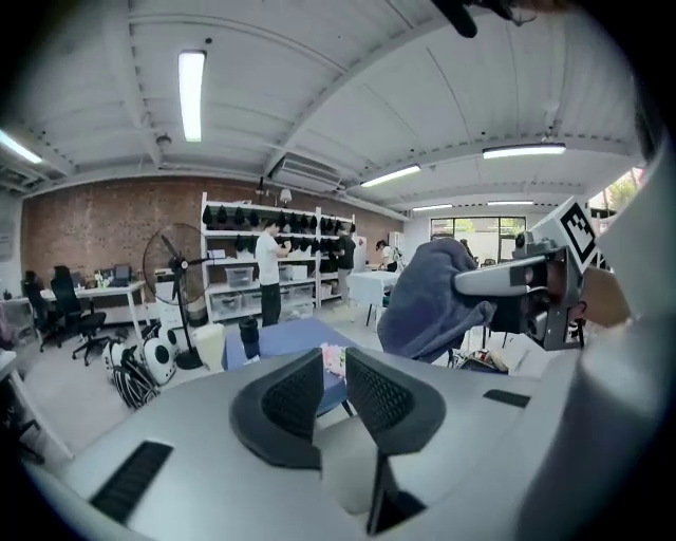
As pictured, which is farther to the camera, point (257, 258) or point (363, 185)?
point (363, 185)

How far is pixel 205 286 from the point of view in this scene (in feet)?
6.395

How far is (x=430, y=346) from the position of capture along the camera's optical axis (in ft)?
0.498

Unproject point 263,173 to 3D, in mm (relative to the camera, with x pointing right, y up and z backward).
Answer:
(-1451, 1984, -2819)

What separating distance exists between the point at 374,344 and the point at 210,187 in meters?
3.761

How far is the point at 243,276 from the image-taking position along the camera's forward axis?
227.9cm

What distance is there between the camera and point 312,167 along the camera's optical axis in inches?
103.58

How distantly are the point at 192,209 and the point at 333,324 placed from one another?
3165 millimetres

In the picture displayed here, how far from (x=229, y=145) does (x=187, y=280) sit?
241.0 centimetres

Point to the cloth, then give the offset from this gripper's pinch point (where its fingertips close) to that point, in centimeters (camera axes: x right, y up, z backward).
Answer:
(428, 303), offset (9.6, 1.6, -5.0)

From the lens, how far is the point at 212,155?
82.50 inches

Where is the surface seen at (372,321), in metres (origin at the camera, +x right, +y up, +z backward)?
(0.653, -0.887, -2.638)

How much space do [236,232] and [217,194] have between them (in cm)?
105.6

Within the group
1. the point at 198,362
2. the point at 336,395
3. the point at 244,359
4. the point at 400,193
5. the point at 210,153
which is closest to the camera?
the point at 336,395

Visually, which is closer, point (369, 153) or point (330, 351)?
point (330, 351)

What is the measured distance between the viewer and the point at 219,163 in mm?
2361

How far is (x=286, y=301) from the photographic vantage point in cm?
285.8

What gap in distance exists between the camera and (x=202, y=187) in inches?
85.64
